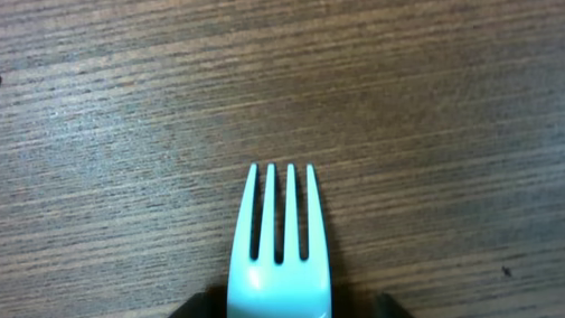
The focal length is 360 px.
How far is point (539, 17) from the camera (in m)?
0.09
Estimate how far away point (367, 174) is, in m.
0.10
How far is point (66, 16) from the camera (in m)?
0.09
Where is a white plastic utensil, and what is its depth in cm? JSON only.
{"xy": [278, 292], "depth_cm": 9.4}
